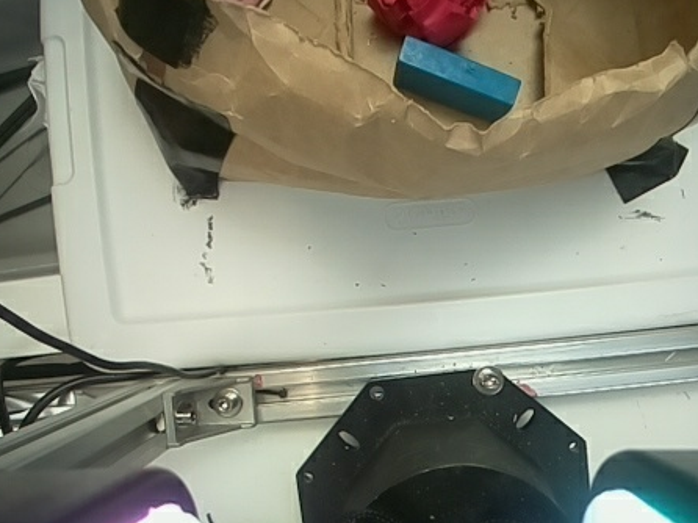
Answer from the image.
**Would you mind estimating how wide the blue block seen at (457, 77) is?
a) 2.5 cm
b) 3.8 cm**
a

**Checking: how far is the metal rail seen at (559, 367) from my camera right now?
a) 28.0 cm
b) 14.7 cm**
a

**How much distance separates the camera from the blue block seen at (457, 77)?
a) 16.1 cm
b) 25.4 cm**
b

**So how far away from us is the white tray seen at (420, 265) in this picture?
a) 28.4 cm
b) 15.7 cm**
a

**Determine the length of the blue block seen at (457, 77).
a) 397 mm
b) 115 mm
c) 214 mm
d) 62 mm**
d

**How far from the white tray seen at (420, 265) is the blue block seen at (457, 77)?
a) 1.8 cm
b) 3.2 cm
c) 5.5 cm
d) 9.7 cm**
d

